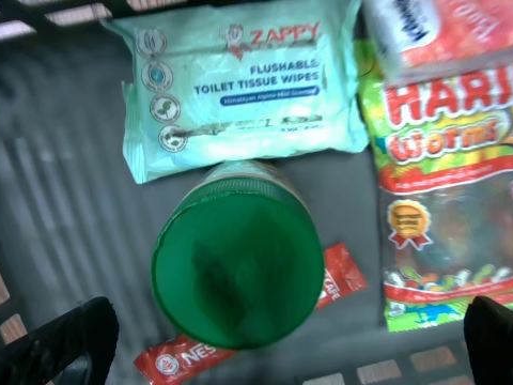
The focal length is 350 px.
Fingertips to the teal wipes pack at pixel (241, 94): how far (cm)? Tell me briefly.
roughly 11.5 cm
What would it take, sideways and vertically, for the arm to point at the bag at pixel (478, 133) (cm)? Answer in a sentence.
Go 9.6 cm right and 2.1 cm up.
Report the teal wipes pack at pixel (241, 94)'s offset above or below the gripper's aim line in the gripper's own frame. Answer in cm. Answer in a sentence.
It's 4.1 cm up in the gripper's frame.
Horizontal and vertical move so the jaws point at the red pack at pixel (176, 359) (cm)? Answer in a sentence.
That's 7.3 cm left and 11.3 cm down.
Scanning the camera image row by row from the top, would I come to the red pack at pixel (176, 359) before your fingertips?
No.
